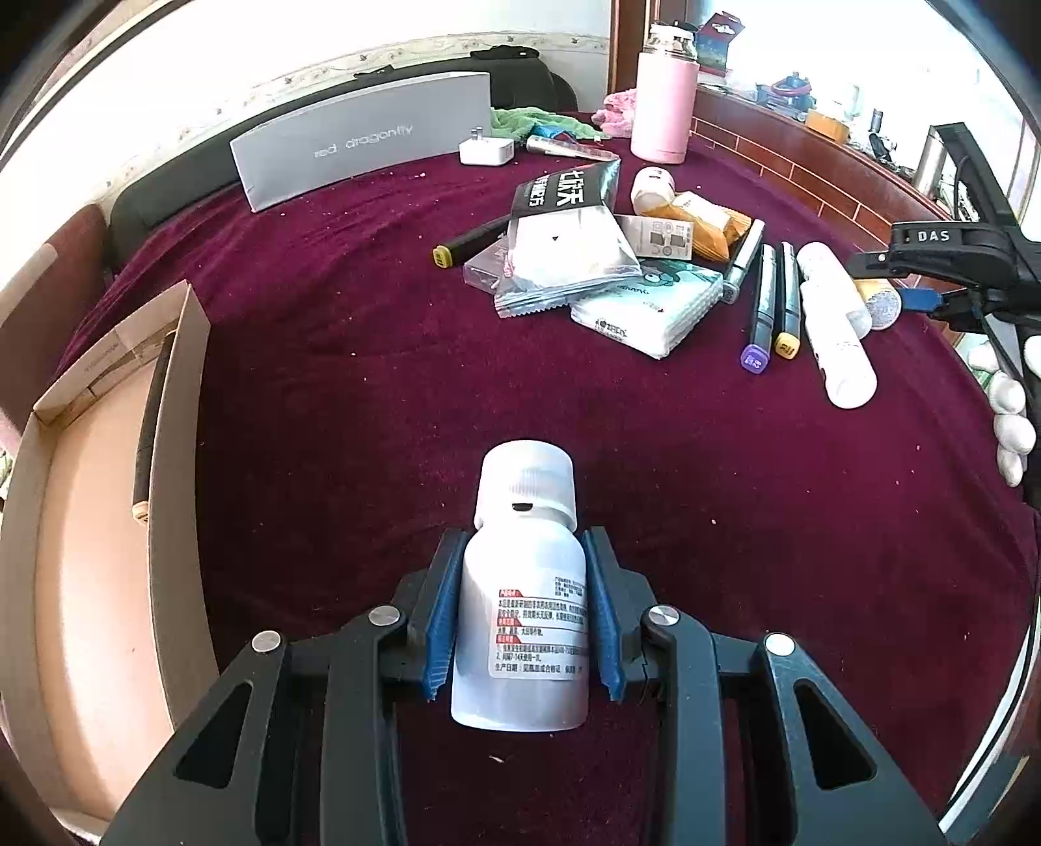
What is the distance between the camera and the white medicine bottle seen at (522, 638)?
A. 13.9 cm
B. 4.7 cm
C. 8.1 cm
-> C. 8.1 cm
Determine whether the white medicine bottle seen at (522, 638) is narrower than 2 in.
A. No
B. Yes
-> B. Yes
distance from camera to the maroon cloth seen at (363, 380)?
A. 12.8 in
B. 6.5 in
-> B. 6.5 in
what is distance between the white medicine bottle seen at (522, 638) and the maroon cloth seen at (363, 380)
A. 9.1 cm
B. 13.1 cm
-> B. 13.1 cm
